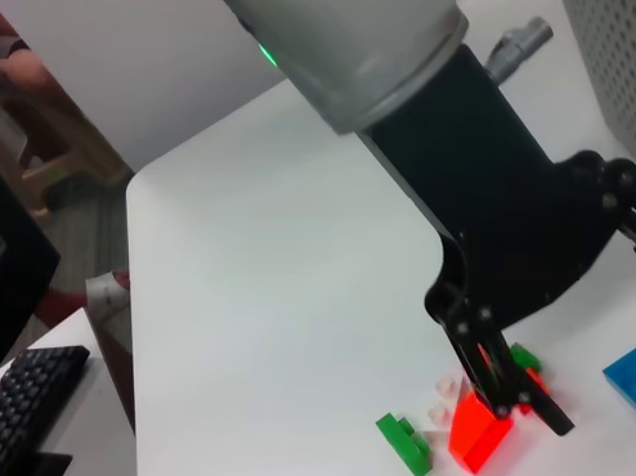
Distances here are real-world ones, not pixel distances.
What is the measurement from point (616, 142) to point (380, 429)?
0.717 feet

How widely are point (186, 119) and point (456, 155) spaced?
23.06 inches

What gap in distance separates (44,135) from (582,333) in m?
2.485

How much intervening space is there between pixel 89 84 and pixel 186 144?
10.6 centimetres

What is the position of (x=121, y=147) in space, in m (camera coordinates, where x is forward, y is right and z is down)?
(0.789, -0.195, -0.090)

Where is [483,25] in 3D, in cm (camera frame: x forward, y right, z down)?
(61.8, 13.0, -16.7)

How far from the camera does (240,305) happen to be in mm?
524

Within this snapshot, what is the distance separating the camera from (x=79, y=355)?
3.013 feet

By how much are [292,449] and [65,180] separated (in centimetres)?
246.3

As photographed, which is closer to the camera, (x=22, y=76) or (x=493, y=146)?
(x=493, y=146)

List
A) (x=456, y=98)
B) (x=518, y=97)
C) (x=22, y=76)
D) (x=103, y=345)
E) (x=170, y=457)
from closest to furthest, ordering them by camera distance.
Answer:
1. (x=456, y=98)
2. (x=170, y=457)
3. (x=518, y=97)
4. (x=103, y=345)
5. (x=22, y=76)

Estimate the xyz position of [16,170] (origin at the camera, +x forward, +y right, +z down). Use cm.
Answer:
(259.6, -98.0, -21.8)

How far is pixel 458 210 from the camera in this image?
0.234 meters

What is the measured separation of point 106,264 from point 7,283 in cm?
136.2

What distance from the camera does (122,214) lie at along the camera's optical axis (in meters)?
2.378

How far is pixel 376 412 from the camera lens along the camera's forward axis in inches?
15.82

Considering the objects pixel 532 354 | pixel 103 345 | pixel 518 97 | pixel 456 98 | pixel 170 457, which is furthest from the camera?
pixel 103 345

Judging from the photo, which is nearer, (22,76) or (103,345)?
(103,345)

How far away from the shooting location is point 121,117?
30.25 inches

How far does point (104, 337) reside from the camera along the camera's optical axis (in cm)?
99.7

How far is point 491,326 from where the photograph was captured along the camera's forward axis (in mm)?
252

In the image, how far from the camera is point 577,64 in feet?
1.712

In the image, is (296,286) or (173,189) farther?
(173,189)
